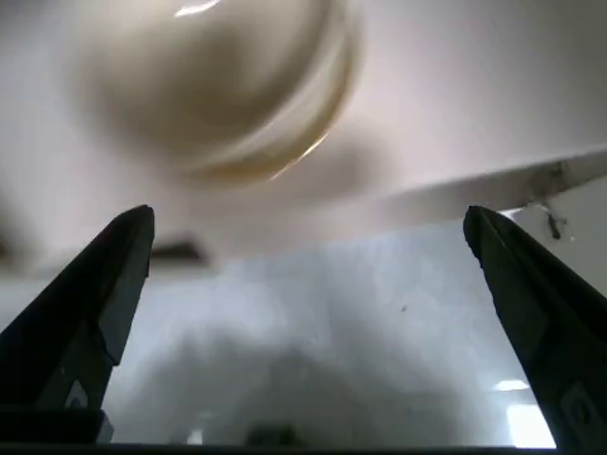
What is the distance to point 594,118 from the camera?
0.724 ft

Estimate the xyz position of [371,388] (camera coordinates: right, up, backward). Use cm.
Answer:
(10.4, -25.0, -64.6)

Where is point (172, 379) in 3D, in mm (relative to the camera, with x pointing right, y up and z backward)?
(-229, -267, -709)

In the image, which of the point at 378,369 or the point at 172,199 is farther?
the point at 378,369

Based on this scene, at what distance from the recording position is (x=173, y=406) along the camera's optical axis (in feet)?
2.324

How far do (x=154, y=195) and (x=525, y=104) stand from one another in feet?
0.756

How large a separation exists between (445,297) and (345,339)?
164 millimetres

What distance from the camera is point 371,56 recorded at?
251mm

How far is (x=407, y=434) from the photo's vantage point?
0.635 metres

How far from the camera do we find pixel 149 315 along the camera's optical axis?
720mm

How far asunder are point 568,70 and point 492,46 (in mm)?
41

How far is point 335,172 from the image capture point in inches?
9.78

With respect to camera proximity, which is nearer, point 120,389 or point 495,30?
point 495,30

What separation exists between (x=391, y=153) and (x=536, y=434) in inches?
22.28

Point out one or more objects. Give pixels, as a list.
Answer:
- bowl [220, 76]

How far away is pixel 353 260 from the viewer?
2.125 feet

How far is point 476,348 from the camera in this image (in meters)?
0.616
